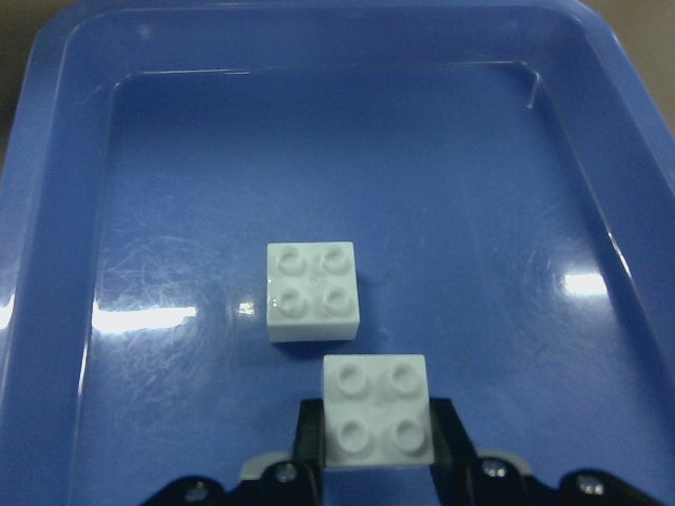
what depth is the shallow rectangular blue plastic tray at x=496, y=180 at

8.9 in

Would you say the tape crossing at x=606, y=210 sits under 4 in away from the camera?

no tape crossing in this image

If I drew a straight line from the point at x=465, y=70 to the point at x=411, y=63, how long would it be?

1.1 in

